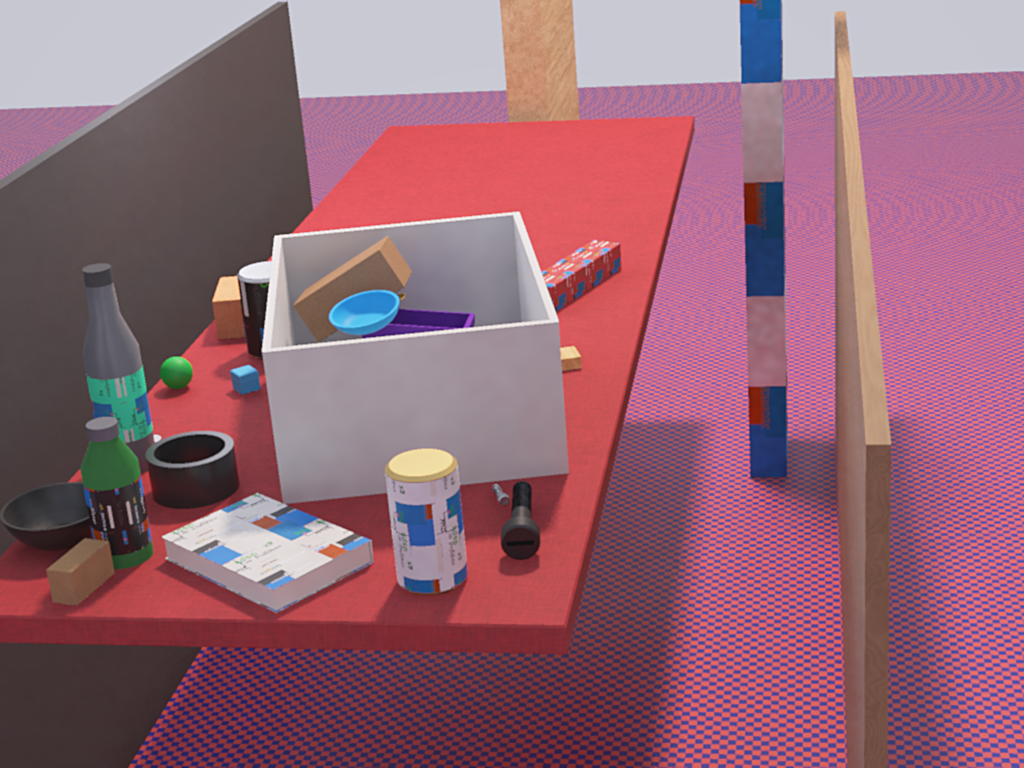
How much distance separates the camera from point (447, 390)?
1.75m

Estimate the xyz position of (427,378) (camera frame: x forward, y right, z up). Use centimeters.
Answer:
(174.1, -8.6, 0.6)

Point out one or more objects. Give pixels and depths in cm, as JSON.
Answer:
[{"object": "bottle", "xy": [115, 495], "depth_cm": 164.0}, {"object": "box", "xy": [80, 571], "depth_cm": 160.7}]

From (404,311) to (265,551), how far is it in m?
0.49

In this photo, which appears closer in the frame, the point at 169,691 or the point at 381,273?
the point at 381,273

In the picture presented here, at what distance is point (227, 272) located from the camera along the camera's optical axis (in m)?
2.90

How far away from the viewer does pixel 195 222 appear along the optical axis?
108.31 inches

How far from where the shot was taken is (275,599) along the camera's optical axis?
1564mm

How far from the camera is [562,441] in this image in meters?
1.78

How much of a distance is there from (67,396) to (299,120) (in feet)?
3.87

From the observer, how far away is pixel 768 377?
3111mm

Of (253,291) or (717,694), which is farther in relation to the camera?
(717,694)

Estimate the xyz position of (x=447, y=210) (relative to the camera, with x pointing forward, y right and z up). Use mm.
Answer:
(2734, -103, 278)

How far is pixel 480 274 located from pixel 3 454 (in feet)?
2.05

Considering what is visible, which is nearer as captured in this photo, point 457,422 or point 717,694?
point 457,422

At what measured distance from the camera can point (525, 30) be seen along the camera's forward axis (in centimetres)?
321.3

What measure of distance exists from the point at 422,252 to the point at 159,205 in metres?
0.67

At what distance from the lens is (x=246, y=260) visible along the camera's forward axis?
299.7 cm
